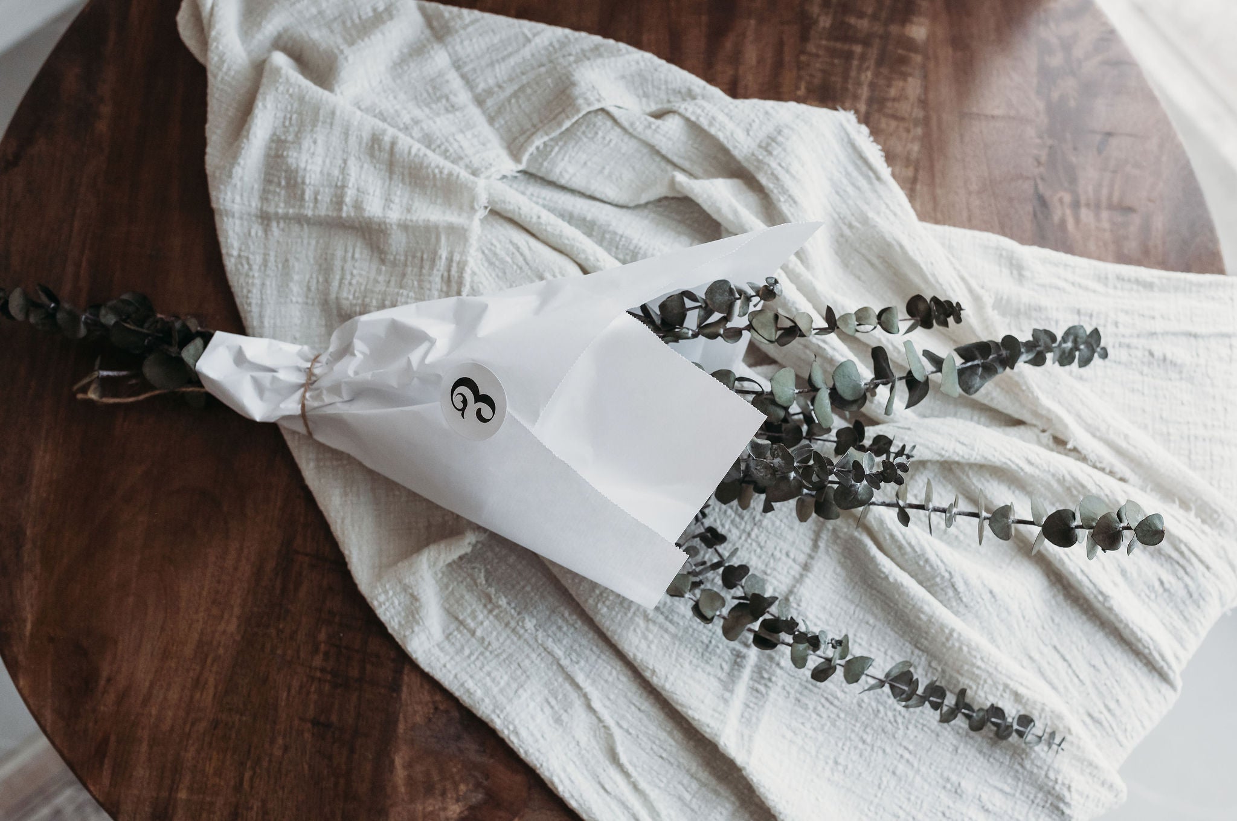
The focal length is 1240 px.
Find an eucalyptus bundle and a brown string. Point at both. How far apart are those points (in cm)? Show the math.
Eucalyptus bundle: pixel (865, 470), depth ≈ 79.7 cm
Brown string: pixel (303, 396), depth ≈ 86.9 cm
Gap across the image ≈ 38.1 cm
Depth gap = 86.9 − 79.7 = 7.2 cm
Total distance = √(gap across the image² + depth gap²) = √(38.1² + 7.2²) = 38.8 cm
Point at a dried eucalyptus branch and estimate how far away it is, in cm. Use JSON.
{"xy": [873, 475], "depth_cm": 79.1}
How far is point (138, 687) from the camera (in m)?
0.861
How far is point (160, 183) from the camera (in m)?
0.988
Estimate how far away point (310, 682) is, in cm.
86.3
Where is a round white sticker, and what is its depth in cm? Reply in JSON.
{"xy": [473, 401], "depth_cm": 78.4}
